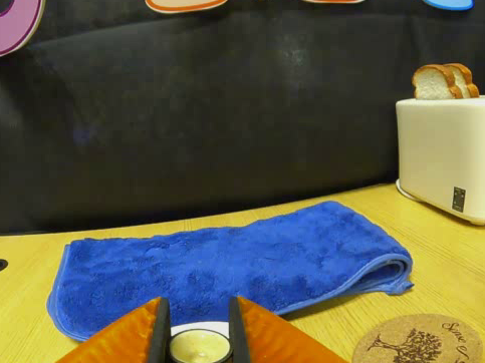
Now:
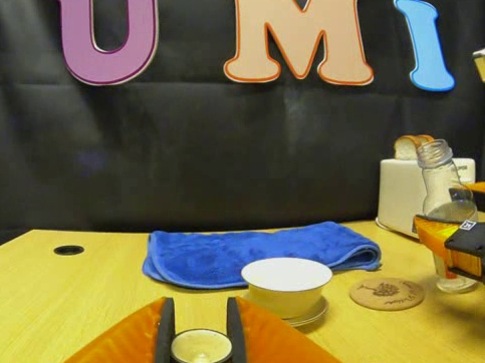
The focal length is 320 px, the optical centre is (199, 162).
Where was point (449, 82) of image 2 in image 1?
[467, 1]
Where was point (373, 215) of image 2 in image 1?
[393, 176]
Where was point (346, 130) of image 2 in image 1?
[342, 64]
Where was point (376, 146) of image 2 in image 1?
[387, 83]
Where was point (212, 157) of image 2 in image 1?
[154, 123]
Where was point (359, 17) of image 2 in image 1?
out of view
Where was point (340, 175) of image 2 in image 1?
[343, 126]
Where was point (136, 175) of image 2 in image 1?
[63, 161]
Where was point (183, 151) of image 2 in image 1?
[114, 121]
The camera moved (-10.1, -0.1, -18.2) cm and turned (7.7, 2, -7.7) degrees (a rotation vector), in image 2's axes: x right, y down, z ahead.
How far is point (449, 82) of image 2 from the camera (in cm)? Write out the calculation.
In image 1: (467, 1)
Lens distortion: too large to triangulate
Depth ≈ 64.6 cm
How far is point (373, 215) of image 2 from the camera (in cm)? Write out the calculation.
In image 1: (393, 176)
Lens distortion: too large to triangulate
Depth ≈ 66.3 cm
